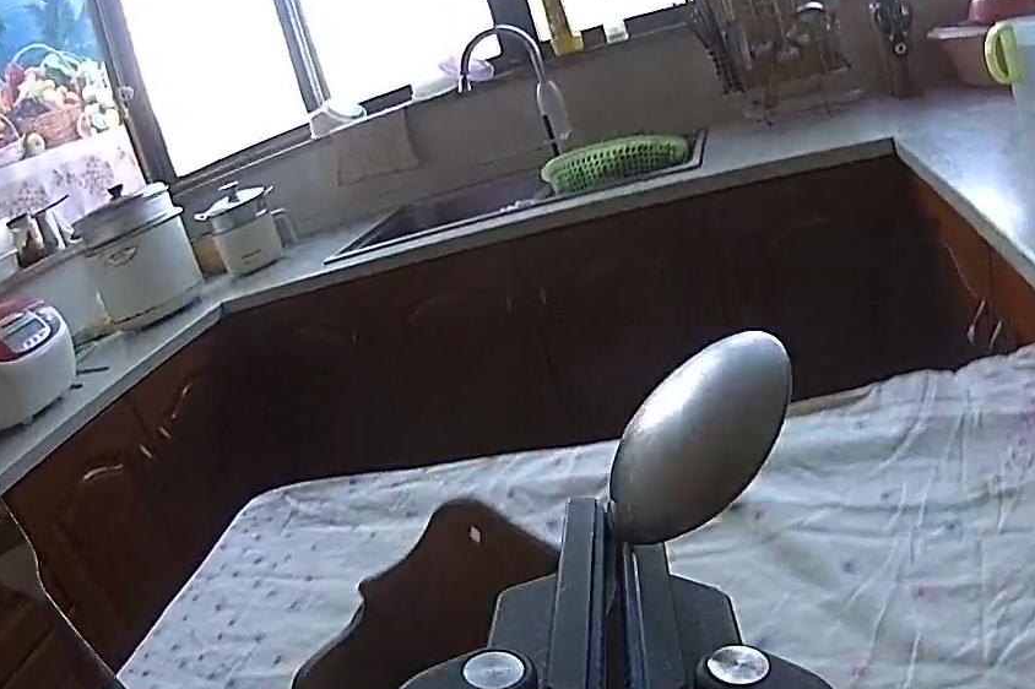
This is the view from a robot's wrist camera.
the metal spoon at <704, 432> camera depth (inches): 4.1
true width of the metal spoon at <704, 432> (inches): 0.8
